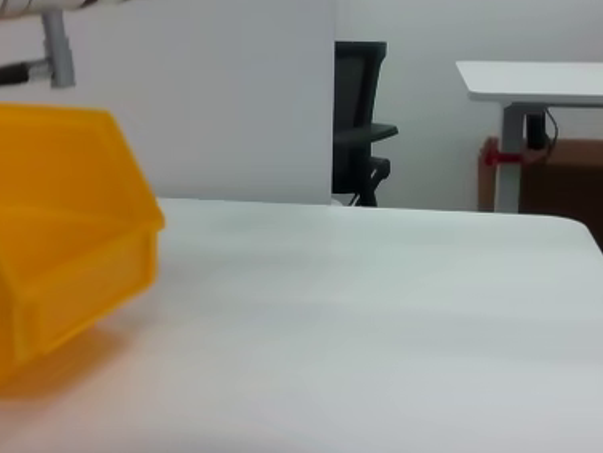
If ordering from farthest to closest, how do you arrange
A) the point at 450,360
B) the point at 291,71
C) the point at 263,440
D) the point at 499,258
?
the point at 291,71
the point at 499,258
the point at 450,360
the point at 263,440

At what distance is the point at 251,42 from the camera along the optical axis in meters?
0.81

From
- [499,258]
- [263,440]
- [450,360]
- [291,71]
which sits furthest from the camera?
[291,71]

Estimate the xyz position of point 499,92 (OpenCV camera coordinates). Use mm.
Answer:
(396, -271, 1978)

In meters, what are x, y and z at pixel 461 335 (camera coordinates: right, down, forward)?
(0.088, 0.060, 0.552)

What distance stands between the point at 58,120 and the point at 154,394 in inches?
6.74

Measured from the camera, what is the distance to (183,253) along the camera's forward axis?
2.247 ft

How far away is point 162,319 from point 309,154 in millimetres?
312

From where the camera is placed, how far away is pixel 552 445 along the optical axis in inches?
17.17

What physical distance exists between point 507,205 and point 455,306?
5.705 ft

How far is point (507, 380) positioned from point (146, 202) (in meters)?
0.21

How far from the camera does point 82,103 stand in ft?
2.74

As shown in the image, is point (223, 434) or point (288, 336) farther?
point (288, 336)

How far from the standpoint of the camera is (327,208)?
804 millimetres

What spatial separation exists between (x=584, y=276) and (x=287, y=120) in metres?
0.29

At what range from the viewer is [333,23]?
0.80 m

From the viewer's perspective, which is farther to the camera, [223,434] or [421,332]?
[421,332]

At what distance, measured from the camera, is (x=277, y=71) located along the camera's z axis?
0.82 meters

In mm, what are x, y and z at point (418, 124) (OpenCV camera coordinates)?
(328, -289, 2761)

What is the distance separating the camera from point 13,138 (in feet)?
1.82

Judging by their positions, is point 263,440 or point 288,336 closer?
point 263,440

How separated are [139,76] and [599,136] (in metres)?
2.11

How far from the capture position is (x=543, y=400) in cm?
47.7
